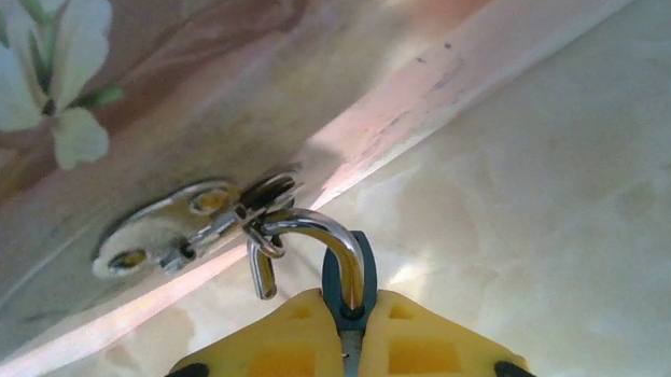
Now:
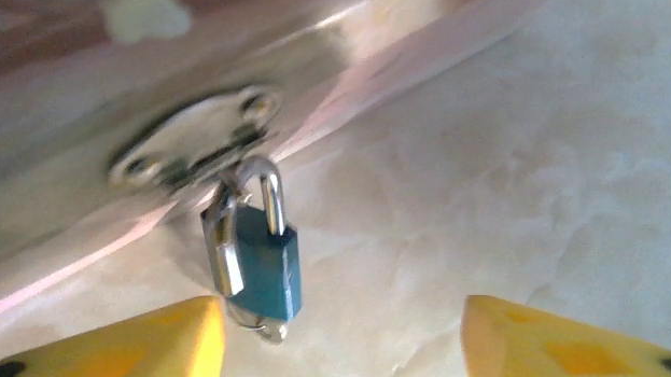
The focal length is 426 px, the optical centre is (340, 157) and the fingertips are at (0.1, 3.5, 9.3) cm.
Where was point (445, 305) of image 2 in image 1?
[540, 352]
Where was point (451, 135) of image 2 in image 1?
[565, 143]
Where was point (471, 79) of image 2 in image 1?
[599, 63]
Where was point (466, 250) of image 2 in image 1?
[579, 291]
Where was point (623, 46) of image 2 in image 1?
out of view
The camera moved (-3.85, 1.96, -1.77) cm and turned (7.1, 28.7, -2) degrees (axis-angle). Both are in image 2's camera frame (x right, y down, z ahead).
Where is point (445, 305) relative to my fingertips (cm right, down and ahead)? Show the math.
In image 1: (540, 352)
Lens distortion: small
Corrected for the turn = (540, 352) rotated by (-7.1, -28.7, 2) degrees = (311, 401)
Shift in x = 311 - 445 = -134 px
Pixels from centre = 311 - 340 = -29 px
Depth = (focal length × move right - pixels from centre × move ahead) / shift = (426 × (-3.85) - (-29) × (-1.77)) / (-134) = (-1640.1 - 51.33) / (-134) = -1691.43 / (-134) = 12.6 cm
Right of the camera = (x - centre x) × depth / focal length = (445 - 340) × 12.6 / 426 = 3.1 cm
Down from the camera = (y - centre y) × depth / focal length = (305 - 157) × 12.6 / 426 = 4.4 cm
From the fingertips = (right, down, depth) - fingertips = (3.1, 4.4, 12.6) - (0.1, 3.5, 9.3) = (3.0, 0.9, 3.3) cm
Between the fingers? no
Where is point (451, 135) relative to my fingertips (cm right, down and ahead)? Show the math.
In image 1: (565, 143)
Lens distortion: small
Corrected for the turn = (565, 143) rotated by (-7.1, -28.7, 2) degrees = (333, 199)
Shift in x = 333 - 451 = -118 px
Pixels from centre = 333 - 340 = -7 px
Depth = (focal length × move right - pixels from centre × move ahead) / shift = (426 × (-3.85) - (-7) × (-1.77)) / (-118) = (-1640.1 - 12.39) / (-118) = -1652.49 / (-118) = 14.0 cm
Right of the camera = (x - centre x) × depth / focal length = (451 - 340) × 14.0 / 426 = 3.6 cm
Down from the camera = (y - centre y) × depth / focal length = (135 - 157) × 14.0 / 426 = -0.7 cm
From the fingertips = (right, down, depth) - fingertips = (3.6, -0.7, 14.0) - (0.1, 3.5, 9.3) = (3.5, -4.2, 4.7) cm
Between the fingers? no
